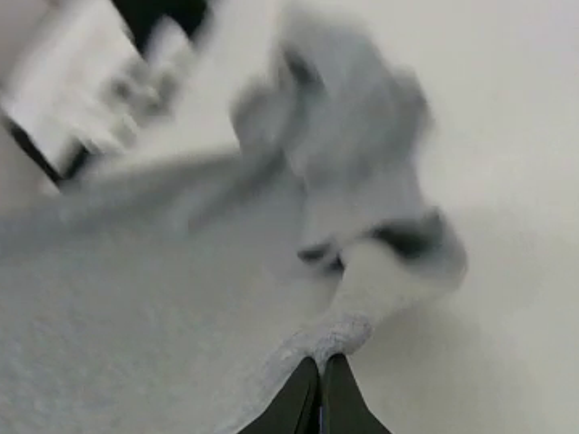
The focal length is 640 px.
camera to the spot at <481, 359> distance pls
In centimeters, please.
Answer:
40.1 centimetres
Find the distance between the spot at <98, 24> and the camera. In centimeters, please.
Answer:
73.8 centimetres
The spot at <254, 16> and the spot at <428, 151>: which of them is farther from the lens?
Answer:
The spot at <254, 16>
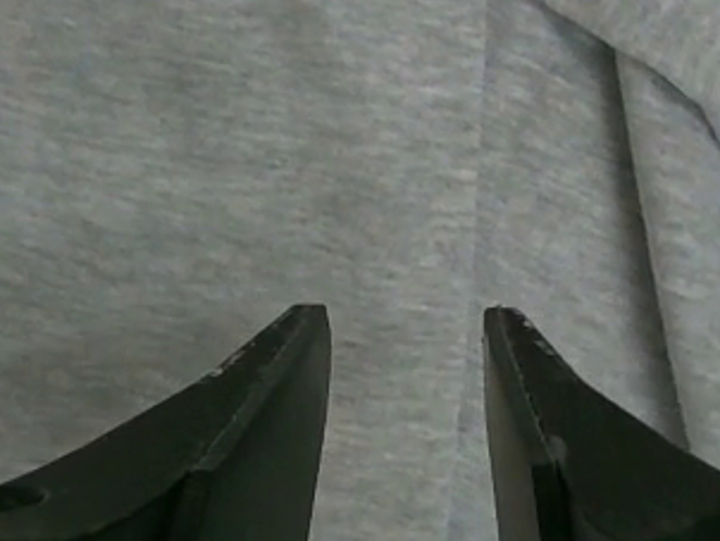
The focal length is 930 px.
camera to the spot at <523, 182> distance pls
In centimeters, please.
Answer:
18.9 centimetres
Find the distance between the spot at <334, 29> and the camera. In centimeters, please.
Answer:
18.8 centimetres
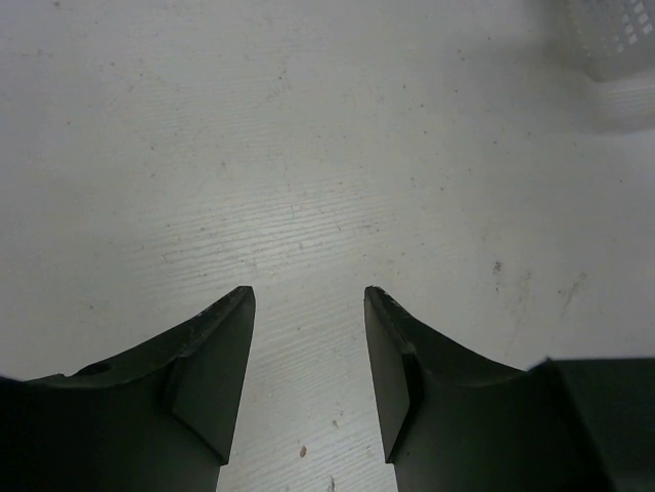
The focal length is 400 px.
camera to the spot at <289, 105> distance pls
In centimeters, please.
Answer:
27.1 centimetres
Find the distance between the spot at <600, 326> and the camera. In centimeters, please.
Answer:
34.3 centimetres
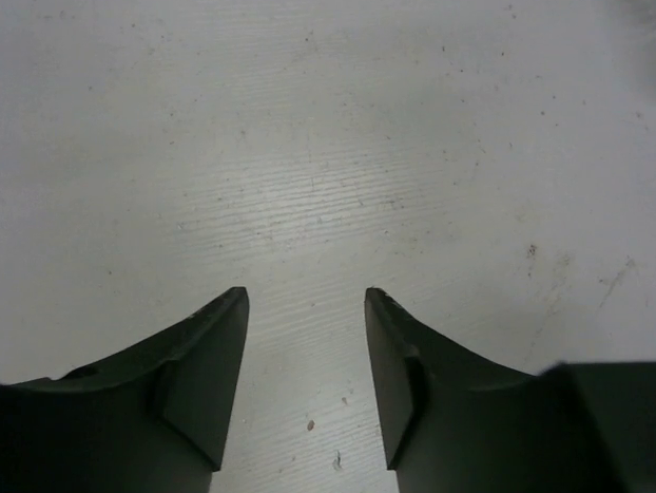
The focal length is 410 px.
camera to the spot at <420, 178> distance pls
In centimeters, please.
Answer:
28.0 centimetres
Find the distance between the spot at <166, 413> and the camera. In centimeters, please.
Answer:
7.8 centimetres
